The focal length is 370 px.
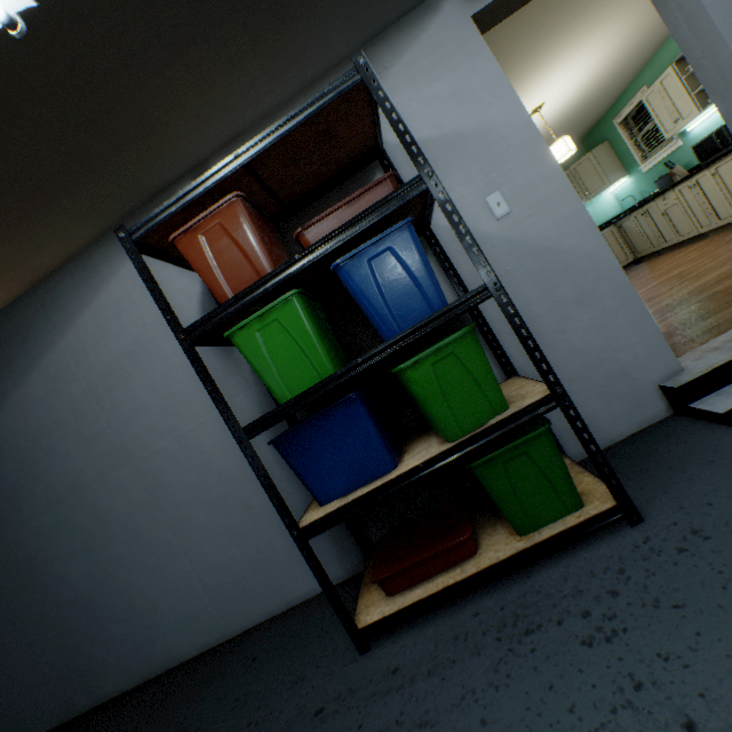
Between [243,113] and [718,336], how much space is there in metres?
2.81

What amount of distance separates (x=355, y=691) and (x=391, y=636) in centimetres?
23

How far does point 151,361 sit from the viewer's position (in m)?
2.19

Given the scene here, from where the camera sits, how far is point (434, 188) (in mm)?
1346

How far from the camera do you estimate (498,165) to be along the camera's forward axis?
190 cm

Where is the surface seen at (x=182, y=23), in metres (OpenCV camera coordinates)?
(-0.70, -1.30, 1.39)

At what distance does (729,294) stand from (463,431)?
2485 mm

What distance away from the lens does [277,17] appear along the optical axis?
1564 millimetres

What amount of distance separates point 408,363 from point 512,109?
151 cm

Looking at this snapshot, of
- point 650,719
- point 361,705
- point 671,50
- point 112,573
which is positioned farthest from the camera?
point 671,50

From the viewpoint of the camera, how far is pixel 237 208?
4.90 feet

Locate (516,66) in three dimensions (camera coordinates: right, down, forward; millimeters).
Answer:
(1368, -2720, 3328)

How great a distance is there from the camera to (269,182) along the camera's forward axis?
171cm

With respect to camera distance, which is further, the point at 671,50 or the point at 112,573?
the point at 671,50

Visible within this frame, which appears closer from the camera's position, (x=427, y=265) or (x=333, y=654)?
(x=427, y=265)

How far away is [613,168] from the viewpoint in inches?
252

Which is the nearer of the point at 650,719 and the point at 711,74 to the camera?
the point at 650,719

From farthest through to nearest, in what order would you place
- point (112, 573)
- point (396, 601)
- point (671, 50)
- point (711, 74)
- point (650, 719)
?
point (671, 50)
point (112, 573)
point (711, 74)
point (396, 601)
point (650, 719)

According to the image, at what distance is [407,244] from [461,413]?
2.26 ft

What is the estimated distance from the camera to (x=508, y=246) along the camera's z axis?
1.91m

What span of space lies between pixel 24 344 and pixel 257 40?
2214 mm

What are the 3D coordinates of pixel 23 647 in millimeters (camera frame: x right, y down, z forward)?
(-2258, 1858, 2412)

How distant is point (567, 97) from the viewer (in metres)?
4.64
